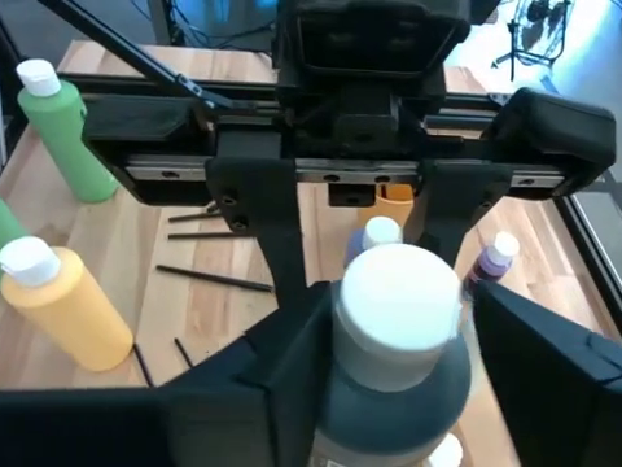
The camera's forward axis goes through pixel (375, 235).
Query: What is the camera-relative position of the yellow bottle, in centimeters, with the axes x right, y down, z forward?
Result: (-22.1, 3.9, 28.7)
